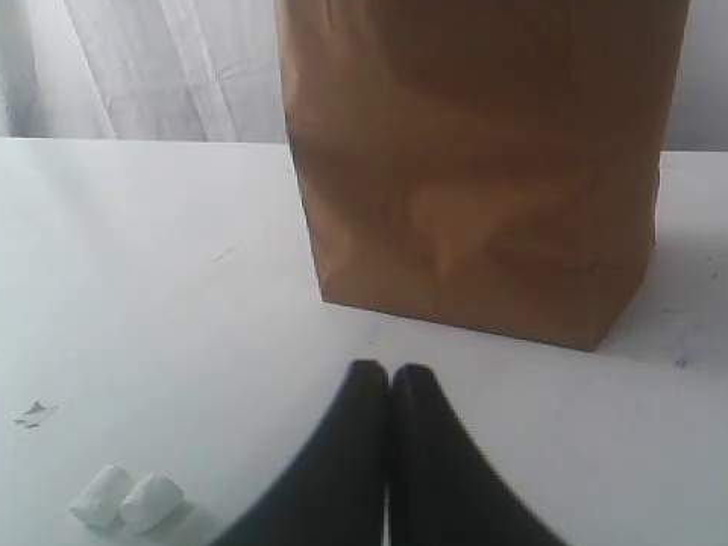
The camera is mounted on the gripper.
<question>Point (x=666, y=160) — depth? Reply in plain English.</question>
<answer>68.7 cm or so.</answer>
<question>What's the z-distance of point (x=486, y=194) from the camera? Reply in plain English.</question>
<answer>It's roughly 45.3 cm from the lens.</answer>
<question>Need depth of point (x=592, y=527) from the camera. Reply in plain English.</question>
<answer>Point (x=592, y=527) sits about 35.5 cm away.</answer>
<question>Distance of point (x=696, y=408) from the lens? Reply in plain English.</question>
<answer>I'd estimate 40.5 cm.</answer>
<question>Determine the distance from point (x=663, y=448) to point (x=696, y=408). Reply in plain English.</question>
<answer>roughly 3.5 cm</answer>
